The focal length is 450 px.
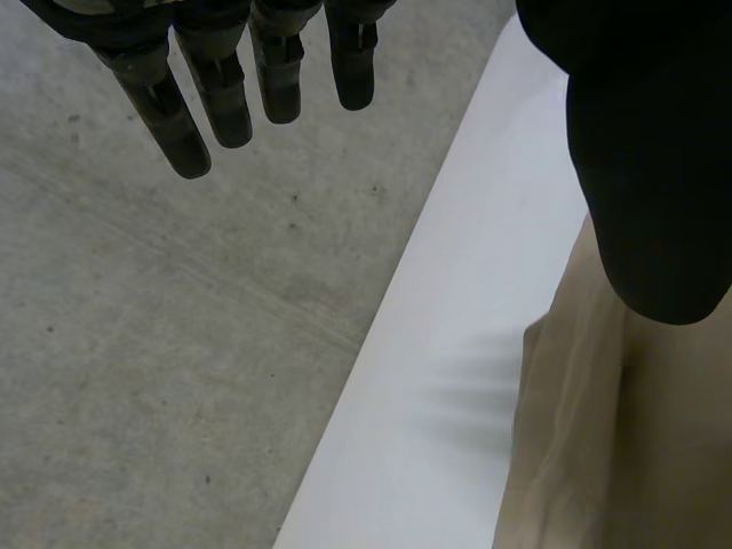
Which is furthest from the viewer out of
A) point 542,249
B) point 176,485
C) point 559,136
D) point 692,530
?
point 176,485

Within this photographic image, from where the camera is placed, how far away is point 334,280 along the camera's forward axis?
0.592 meters

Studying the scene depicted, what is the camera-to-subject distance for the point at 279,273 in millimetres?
565

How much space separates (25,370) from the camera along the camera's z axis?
44.6 cm

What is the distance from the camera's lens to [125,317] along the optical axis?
0.489 m

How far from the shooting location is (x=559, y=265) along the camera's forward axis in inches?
11.82

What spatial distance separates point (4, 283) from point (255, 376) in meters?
0.274

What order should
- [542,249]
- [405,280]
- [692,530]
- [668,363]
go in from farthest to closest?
[405,280], [542,249], [668,363], [692,530]

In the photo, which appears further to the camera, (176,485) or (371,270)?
(371,270)

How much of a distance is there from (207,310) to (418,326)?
0.248 meters

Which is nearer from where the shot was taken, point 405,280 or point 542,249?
point 542,249

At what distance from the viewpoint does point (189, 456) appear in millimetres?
488

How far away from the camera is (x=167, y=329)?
504 mm

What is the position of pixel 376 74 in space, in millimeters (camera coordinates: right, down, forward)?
(15, -309, 679)

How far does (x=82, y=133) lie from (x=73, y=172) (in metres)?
0.048

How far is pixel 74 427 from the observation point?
45.3 centimetres

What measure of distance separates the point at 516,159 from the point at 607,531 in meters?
0.352

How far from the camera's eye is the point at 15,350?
0.446 m

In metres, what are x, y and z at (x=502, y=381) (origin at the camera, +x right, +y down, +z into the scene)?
(0.088, 0.067, 0.292)

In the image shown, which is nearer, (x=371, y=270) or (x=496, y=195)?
(x=496, y=195)

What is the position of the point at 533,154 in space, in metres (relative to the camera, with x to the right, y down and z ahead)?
(0.156, -0.116, 0.419)

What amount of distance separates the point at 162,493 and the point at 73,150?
0.390 metres

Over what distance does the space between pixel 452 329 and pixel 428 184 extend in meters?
0.345
